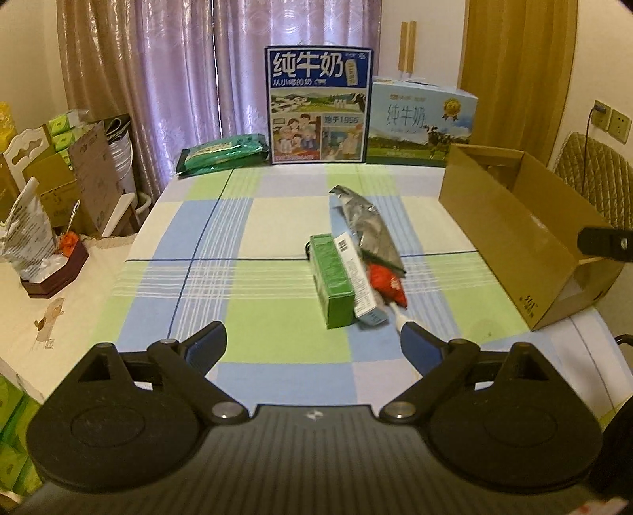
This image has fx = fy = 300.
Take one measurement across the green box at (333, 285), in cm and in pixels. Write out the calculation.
Real size ≈ 12.4 cm
Endpoints: (321, 234), (344, 326)
Size in the image = √((344 - 321)² + (326 - 234)²) = 95 px
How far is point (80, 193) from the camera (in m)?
0.833
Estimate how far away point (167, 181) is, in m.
1.593
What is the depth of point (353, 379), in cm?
29.4
